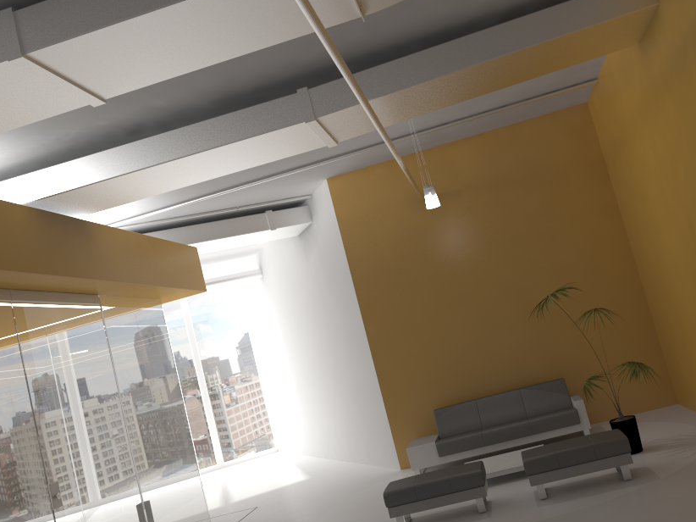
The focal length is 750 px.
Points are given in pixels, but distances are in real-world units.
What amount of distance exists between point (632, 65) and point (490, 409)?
16.2ft

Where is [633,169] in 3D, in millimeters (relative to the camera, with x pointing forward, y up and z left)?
(9174, 1127, -3540)

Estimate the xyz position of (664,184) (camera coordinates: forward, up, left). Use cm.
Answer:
(798, 83, -341)

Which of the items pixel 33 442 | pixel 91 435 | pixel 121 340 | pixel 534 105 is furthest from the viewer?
pixel 534 105

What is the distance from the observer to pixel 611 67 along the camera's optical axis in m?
8.87

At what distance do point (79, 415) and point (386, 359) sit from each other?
14.9 ft

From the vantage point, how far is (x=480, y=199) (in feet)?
36.3

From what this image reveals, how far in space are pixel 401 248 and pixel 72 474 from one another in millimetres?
5524

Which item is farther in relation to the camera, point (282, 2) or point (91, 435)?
point (91, 435)

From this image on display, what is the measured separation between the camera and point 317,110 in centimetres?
708

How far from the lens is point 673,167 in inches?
294

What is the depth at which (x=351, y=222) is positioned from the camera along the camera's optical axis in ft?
37.5

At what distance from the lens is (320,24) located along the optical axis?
4608mm

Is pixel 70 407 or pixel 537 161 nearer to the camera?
pixel 70 407

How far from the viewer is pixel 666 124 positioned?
7307 millimetres

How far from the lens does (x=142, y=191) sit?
319 inches

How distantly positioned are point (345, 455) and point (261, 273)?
482 centimetres

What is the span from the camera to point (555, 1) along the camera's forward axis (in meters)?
6.99

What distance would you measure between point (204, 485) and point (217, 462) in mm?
2547

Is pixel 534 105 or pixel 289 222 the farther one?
pixel 289 222

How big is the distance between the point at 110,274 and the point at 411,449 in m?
4.45

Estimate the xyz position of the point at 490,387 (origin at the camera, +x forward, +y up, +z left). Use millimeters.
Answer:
(10831, -1839, -2073)

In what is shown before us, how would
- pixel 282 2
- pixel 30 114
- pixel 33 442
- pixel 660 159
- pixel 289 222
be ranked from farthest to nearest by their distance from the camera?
1. pixel 289 222
2. pixel 660 159
3. pixel 33 442
4. pixel 30 114
5. pixel 282 2
